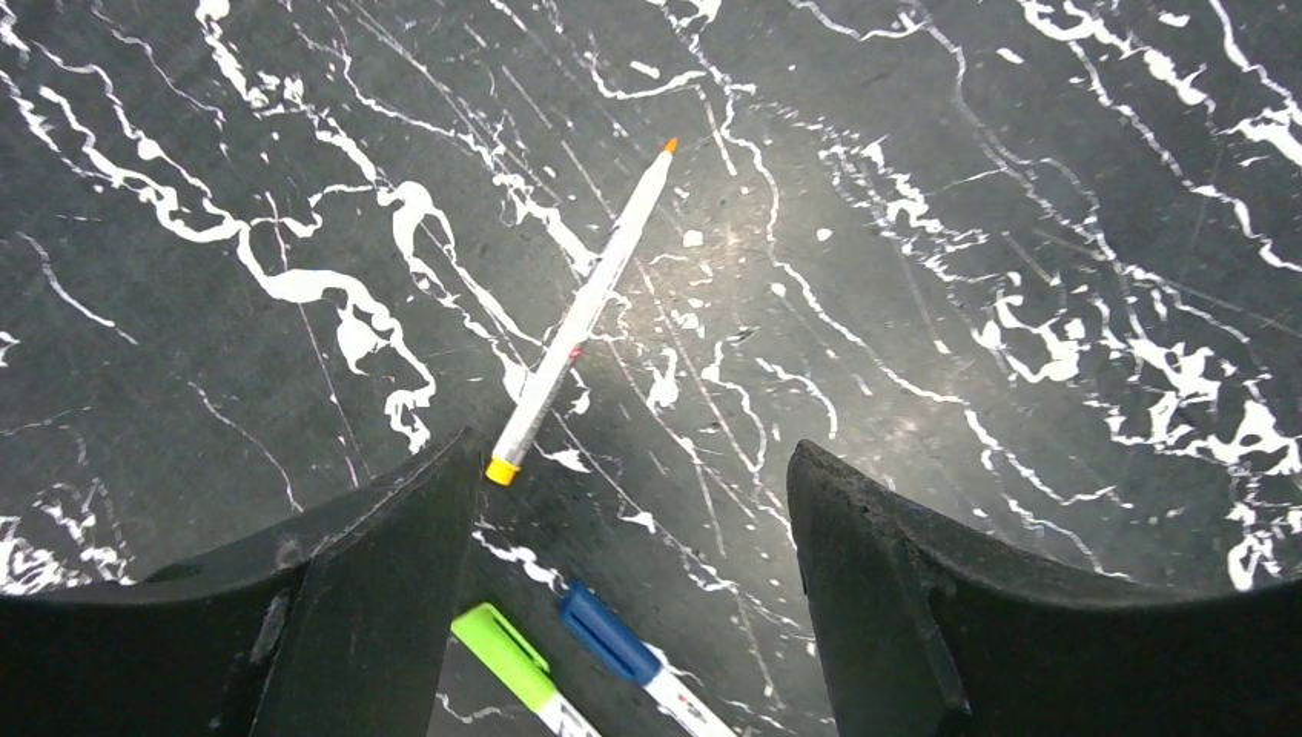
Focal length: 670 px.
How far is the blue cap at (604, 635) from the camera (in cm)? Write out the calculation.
Real span ~ 4.1 cm
Opposite edges: (567, 597), (650, 681)
Span in the image = sqrt((650 - 567)**2 + (681 - 597)**2) = 118 px
Distance = focal length * real span / span in the image = 670 * 4.1 / 118 = 23.3 cm
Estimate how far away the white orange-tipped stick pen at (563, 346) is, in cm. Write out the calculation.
Real span ~ 13.5 cm
Opposite edges: (493, 479), (675, 140)
Span in the image = sqrt((675 - 493)**2 + (479 - 140)**2) = 385 px
Distance = focal length * real span / span in the image = 670 * 13.5 / 385 = 23.5 cm
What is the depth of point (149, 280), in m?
0.227
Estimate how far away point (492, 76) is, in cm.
23.7
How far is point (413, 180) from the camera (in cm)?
23.4
